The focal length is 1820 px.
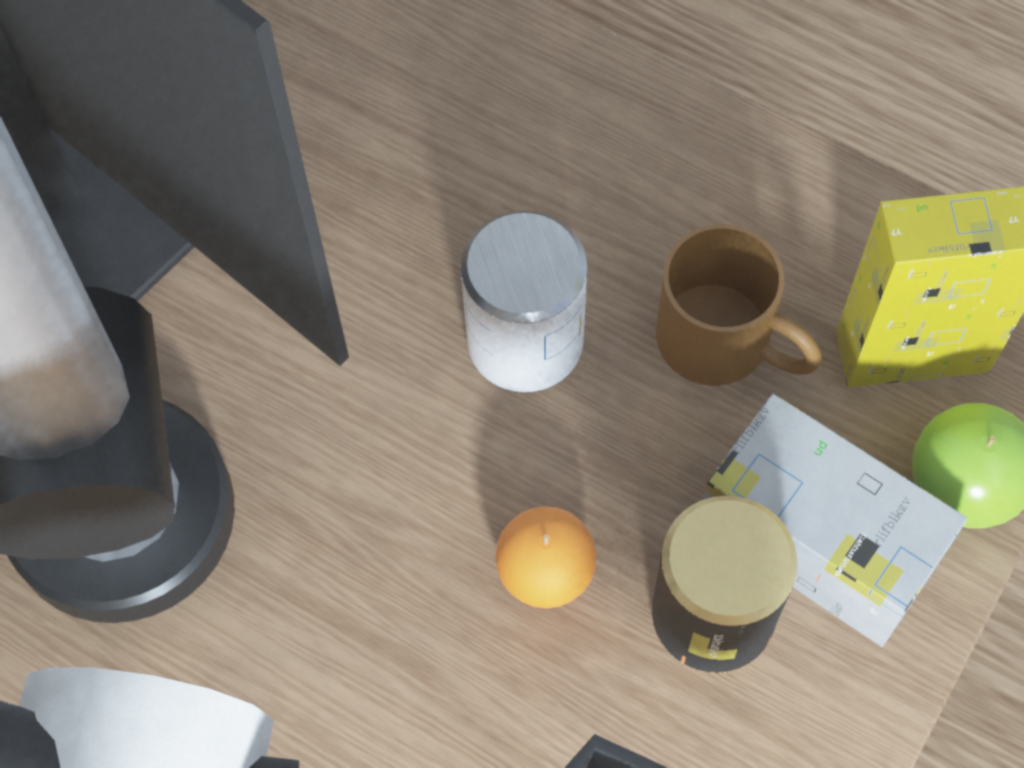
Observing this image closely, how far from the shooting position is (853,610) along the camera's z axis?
106.2cm

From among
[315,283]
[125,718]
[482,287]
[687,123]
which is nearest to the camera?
[125,718]

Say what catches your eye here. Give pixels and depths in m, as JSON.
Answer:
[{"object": "box", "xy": [935, 288], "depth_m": 1.027}]

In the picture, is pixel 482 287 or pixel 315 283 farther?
pixel 482 287

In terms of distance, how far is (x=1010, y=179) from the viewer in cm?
205.8

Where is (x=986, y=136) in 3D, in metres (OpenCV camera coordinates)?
(0.543, -0.283, 2.081)

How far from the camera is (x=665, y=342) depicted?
1137mm

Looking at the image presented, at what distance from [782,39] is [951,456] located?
1.167 metres

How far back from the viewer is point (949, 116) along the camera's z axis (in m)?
2.092

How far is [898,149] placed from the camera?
6.810 ft

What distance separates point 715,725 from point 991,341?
0.287m

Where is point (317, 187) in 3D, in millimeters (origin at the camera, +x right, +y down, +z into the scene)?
(-130, -131, 1213)

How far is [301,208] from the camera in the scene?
891 millimetres

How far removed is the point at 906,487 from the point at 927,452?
4.1 centimetres

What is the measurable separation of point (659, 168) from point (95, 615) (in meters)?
0.465

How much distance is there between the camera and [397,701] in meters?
1.073

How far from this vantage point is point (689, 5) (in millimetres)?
2159

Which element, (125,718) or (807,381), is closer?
(125,718)
